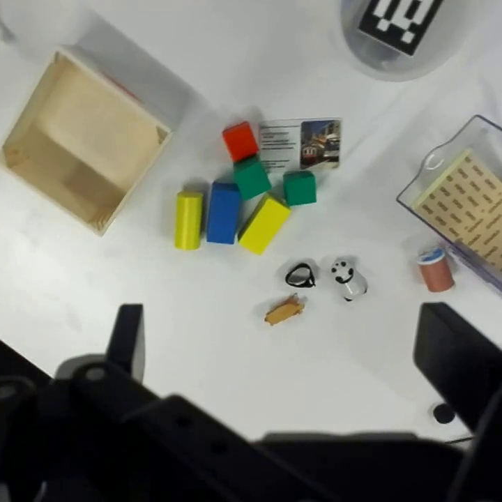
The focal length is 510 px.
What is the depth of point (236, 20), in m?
0.50
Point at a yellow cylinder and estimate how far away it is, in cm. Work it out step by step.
Location: (188, 221)
Edges: (186, 250), (190, 191)
Span in the image = √((190 − 186)² + (250 − 191)²) = 59 px
True span ≈ 6.4 cm
Depth = focal length × true span / span in the image = 510 × 6.4 / 59 = 55.3 cm
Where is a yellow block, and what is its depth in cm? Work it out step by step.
Location: (264, 224)
Edges: (246, 249), (280, 200)
Span in the image = √((280 − 246)² + (249 − 200)²) = 60 px
True span ≈ 6.2 cm
Depth = focal length × true span / span in the image = 510 × 6.2 / 60 = 52.7 cm
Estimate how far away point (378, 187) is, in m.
0.55
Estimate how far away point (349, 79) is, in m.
0.51
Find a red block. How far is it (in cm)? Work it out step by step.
Location: (240, 142)
Edges: (233, 124), (246, 158)
Span in the image = √((246 − 233)² + (158 − 124)²) = 36 px
True span ≈ 3.6 cm
Depth = focal length × true span / span in the image = 510 × 3.6 / 36 = 51.0 cm
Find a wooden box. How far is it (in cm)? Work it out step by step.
Location: (54, 192)
Edges: (27, 102), (139, 181)
Span in the image = √((139 − 27)² + (181 − 102)²) = 137 px
True span ≈ 13.8 cm
Depth = focal length × true span / span in the image = 510 × 13.8 / 137 = 51.4 cm
